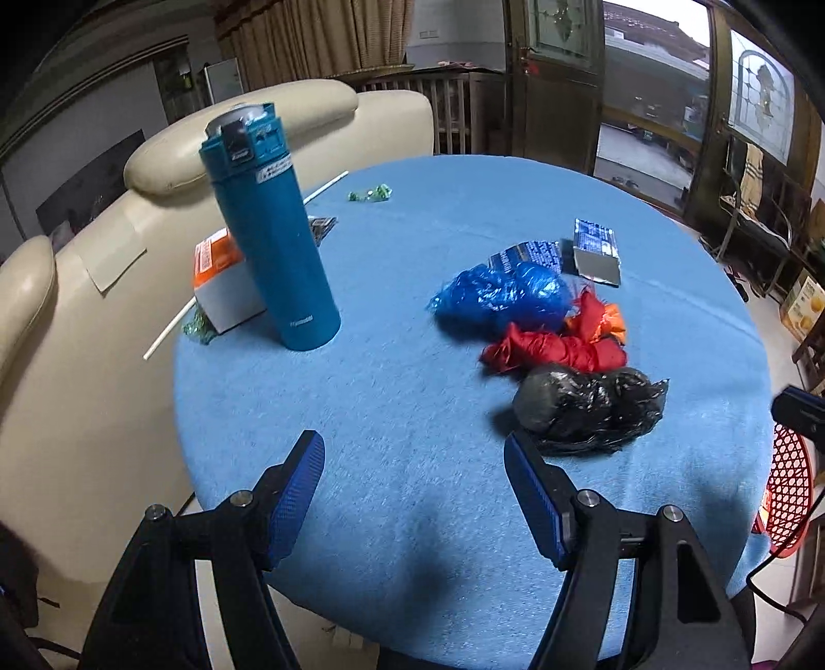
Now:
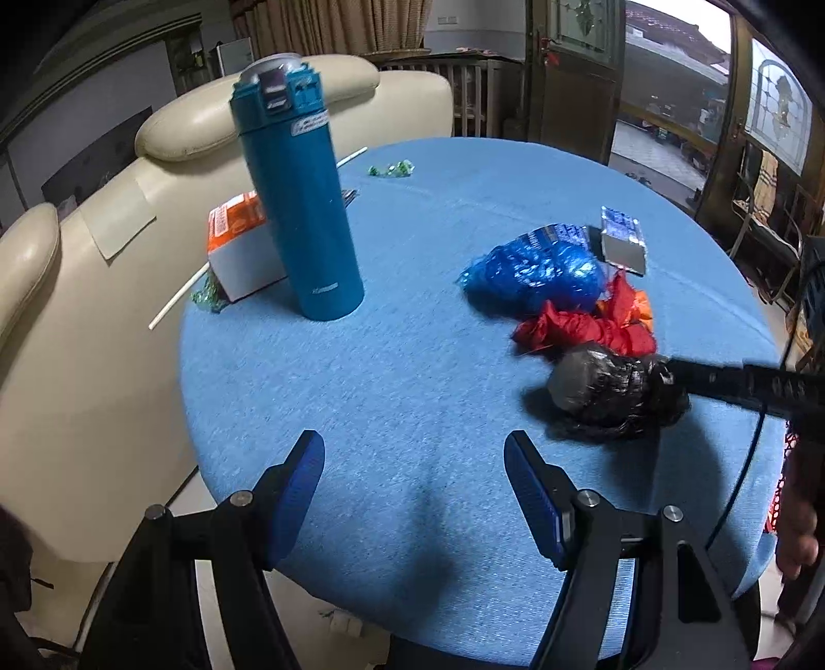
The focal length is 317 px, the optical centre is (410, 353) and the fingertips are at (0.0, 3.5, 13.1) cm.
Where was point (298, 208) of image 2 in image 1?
[270, 249]
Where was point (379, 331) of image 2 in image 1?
[353, 359]
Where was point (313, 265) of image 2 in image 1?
[288, 300]
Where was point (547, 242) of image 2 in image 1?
[517, 262]
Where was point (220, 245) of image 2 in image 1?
[205, 281]
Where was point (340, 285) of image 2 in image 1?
[315, 317]
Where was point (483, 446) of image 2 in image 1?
[450, 465]
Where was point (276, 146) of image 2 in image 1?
[244, 193]
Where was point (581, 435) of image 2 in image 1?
[548, 450]
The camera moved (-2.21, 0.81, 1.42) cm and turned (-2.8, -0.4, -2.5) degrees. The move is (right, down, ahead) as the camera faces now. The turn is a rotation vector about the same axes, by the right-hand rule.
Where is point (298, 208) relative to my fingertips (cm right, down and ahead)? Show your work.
Match in image 1: (270, 249)
Lens distortion: too large to triangulate
Depth ≈ 19.1 cm
Right of the camera ≈ -7.7 cm
Down from the camera ≈ -9.9 cm
Offset = (right, down, depth) - fingertips = (-7.7, -9.9, 19.1) - (0.0, 3.5, 13.1) = (-7.7, -13.4, 6.0) cm
Is that point where the fingertips would close? no
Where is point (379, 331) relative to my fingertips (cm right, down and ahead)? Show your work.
Match in image 1: (353, 359)
Lens distortion: small
Without the rotation = (353, 359) rotated by (2.8, 0.4, 2.5) degrees = (355, 341)
Shift in x = 355 - 379 = -24 px
Pixels from centre = 355 - 410 = -55 px
Depth = (focal length × move right - pixels from centre × move ahead) / shift = (317 × (-2.21) - (-55) × 1.42) / (-24) = (-700.57 - (-78.1)) / (-24) = -622.47 / (-24) = 25.9 cm
Right of the camera = (x - centre x) × depth / focal length = (379 - 410) × 25.9 / 317 = -2.5 cm
Down from the camera = (y - centre y) × depth / focal length = (331 - 353) × 25.9 / 317 = -1.8 cm
Offset = (right, down, depth) - fingertips = (-2.5, -1.8, 25.9) - (0.0, 3.5, 13.1) = (-2.5, -5.3, 12.8) cm
Is that point where the fingertips would close? no
